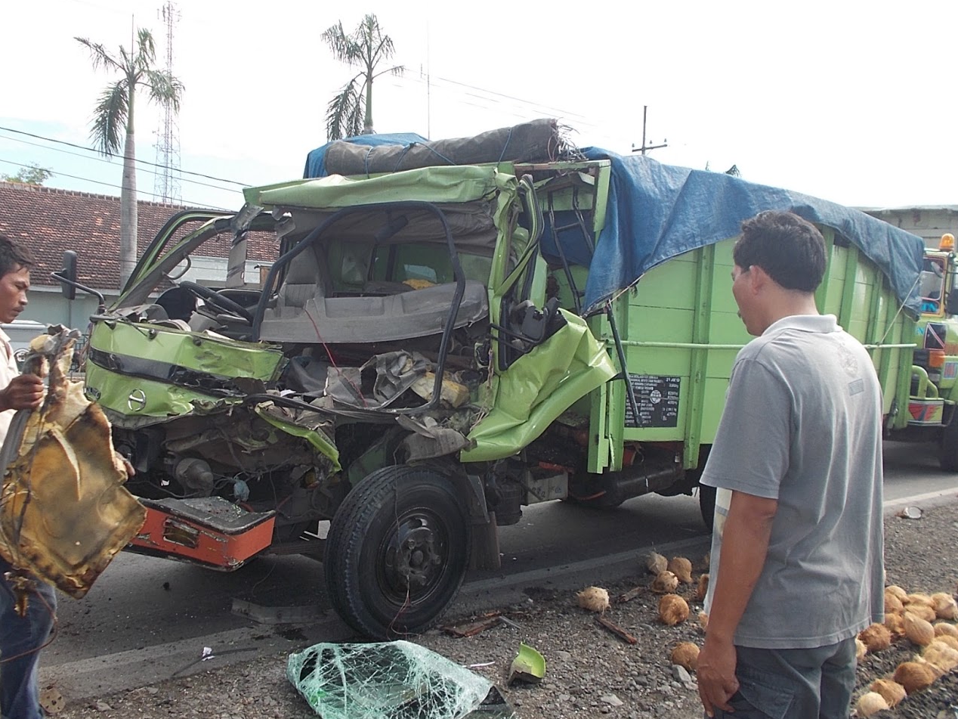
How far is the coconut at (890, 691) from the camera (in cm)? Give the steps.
Edge pixels: (877, 679), (902, 701)
True size ~ 14.4 cm
Apparent size = sqrt((902 - 877)**2 + (701 - 679)**2) = 33 px
Focal length ~ 860 px
Distance = focal length * true size / apparent size = 860 * 14.4 / 33 = 375.3 cm
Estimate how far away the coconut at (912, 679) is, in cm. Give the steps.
Edge pixels: (893, 676), (936, 676)
True size ~ 19.5 cm
Apparent size = 936 - 893 = 43 px
Distance = focal length * true size / apparent size = 860 * 19.5 / 43 = 390.0 cm
